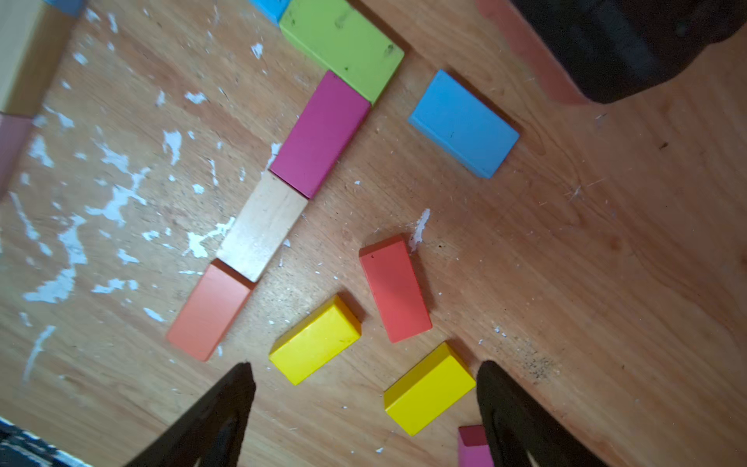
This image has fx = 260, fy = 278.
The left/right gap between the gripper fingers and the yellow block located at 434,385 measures 1.8 in right.
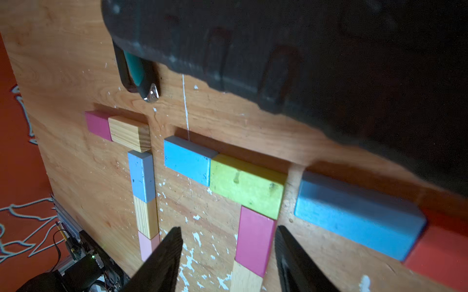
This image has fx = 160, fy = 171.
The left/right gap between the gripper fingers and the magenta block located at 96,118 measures 7.3 in left.
